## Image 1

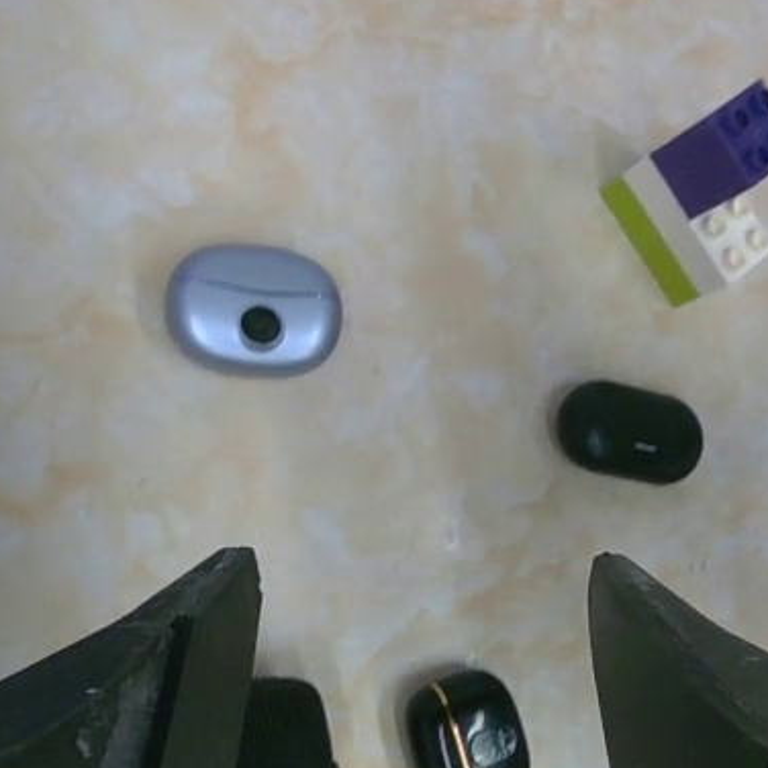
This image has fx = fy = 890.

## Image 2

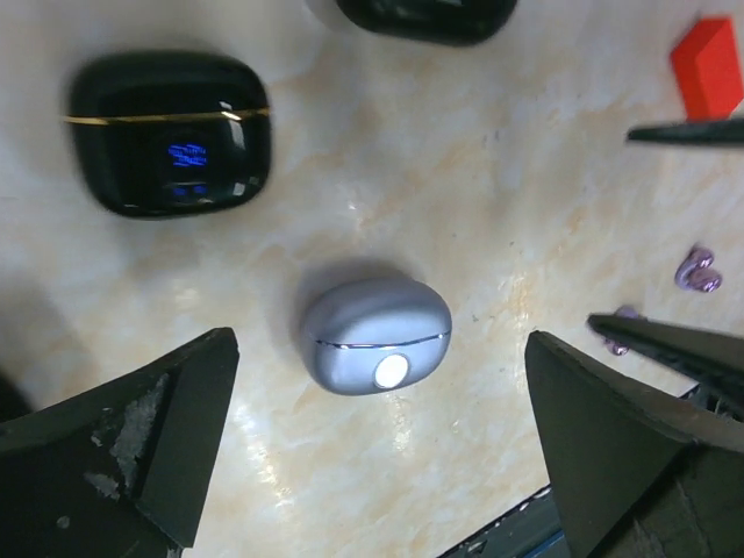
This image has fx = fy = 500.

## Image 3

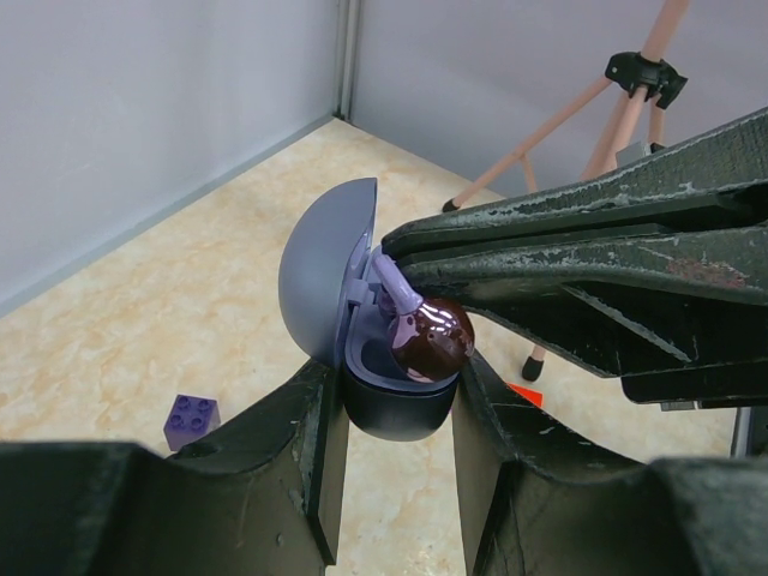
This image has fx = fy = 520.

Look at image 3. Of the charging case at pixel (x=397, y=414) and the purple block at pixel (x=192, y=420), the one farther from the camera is the purple block.
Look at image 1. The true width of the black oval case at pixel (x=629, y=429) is 38 mm.
